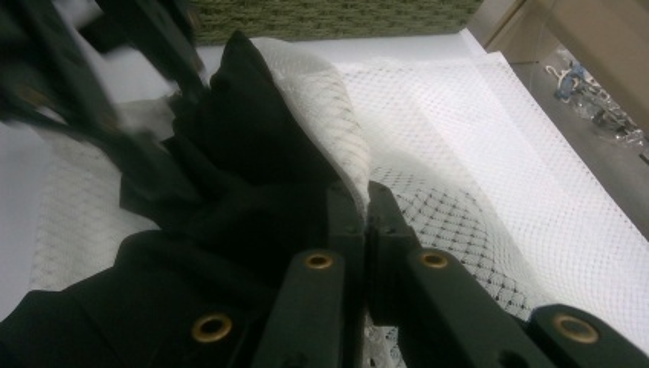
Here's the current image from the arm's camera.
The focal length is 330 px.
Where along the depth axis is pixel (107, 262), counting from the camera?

17.7 cm

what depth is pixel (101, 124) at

12.6 cm

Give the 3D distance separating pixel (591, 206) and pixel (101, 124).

39.1 cm

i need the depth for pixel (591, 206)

31.5 cm

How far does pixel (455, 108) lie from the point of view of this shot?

32.5 cm

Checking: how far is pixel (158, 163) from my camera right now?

13.6 cm

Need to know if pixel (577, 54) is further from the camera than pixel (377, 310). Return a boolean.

true

